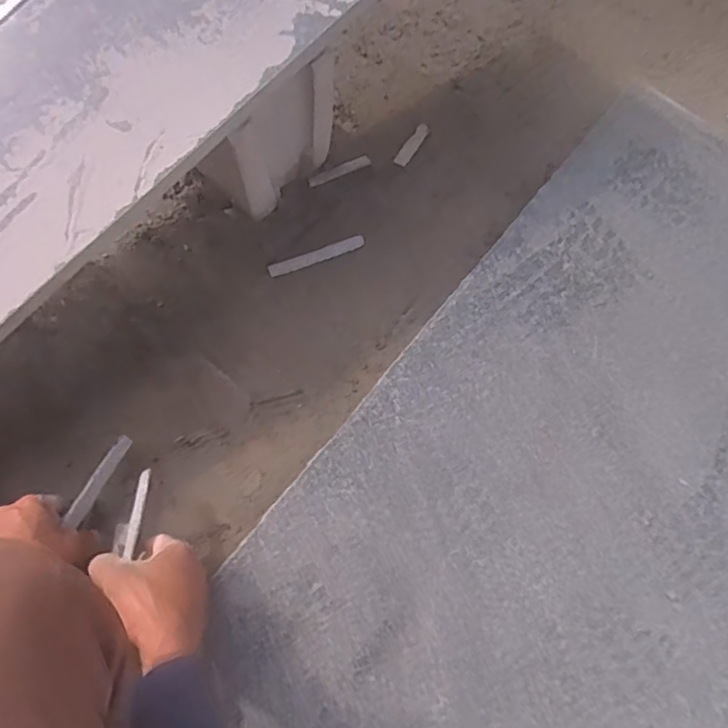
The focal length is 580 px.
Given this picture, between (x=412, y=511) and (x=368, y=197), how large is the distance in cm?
39.4

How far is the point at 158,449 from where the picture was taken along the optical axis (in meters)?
0.66

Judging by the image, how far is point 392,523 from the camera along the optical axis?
2.027 ft

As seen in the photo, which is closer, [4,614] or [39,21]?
[4,614]

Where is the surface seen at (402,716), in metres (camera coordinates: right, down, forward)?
(0.038, 0.343, 0.569)

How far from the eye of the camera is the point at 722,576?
0.61 m

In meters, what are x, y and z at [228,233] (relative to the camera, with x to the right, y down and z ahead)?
(-0.167, -0.161, 0.723)

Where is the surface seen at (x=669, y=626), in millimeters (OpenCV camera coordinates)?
(312, 268, 597)

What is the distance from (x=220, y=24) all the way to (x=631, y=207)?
513 mm

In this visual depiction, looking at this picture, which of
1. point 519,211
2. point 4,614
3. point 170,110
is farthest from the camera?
point 519,211

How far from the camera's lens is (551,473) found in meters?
0.63

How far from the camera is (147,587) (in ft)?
1.65

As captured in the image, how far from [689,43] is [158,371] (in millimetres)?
849

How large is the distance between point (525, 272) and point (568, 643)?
40.7 centimetres

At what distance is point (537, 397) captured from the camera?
0.66 metres

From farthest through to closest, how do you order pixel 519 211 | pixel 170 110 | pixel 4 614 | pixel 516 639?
pixel 519 211 > pixel 516 639 > pixel 170 110 > pixel 4 614

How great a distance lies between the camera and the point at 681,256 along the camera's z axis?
0.71 meters

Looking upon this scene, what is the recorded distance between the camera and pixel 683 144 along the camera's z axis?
29.69 inches

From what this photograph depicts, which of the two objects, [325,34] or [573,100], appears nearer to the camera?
[325,34]

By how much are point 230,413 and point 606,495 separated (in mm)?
424

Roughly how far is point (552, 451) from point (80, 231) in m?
0.52

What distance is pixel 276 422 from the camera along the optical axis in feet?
2.21

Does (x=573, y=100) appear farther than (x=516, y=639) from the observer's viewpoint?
Yes
